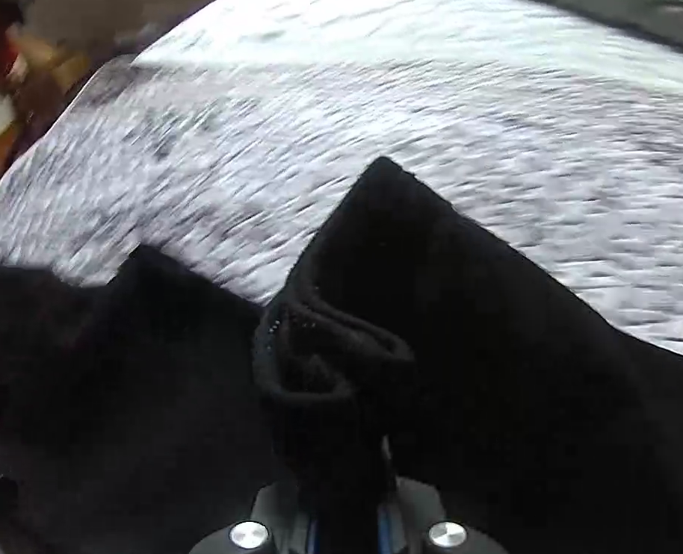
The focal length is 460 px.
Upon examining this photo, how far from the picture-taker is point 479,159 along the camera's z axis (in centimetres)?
37.5

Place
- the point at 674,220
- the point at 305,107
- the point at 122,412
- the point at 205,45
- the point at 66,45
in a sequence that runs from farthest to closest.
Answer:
the point at 66,45 → the point at 205,45 → the point at 305,107 → the point at 674,220 → the point at 122,412

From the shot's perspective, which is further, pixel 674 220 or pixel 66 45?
pixel 66 45

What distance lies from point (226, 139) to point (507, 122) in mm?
288

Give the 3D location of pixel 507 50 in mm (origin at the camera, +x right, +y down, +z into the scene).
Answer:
(238, -339, 586)

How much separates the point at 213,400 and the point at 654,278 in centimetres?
29.7

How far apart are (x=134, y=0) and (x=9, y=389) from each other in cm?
247.0

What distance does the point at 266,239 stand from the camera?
1.132 ft

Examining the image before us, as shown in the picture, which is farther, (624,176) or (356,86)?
(356,86)

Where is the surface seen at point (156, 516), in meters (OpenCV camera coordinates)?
(-0.101, 0.126, 0.209)

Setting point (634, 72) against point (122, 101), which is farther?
point (122, 101)

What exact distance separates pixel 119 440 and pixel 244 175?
0.26 meters

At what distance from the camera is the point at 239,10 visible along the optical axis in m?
0.94

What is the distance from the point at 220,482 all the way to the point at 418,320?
14.2 cm

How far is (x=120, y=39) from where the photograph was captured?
186.9cm

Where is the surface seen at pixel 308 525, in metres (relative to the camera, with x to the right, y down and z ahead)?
(-0.006, 0.047, 0.079)

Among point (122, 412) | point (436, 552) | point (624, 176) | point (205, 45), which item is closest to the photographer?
point (436, 552)

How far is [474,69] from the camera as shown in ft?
1.76

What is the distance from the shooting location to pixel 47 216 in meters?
0.44

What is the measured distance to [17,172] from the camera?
55.9cm

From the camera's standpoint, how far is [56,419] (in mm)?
254

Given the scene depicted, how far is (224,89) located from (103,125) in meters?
0.19

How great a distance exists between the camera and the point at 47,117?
6.080ft
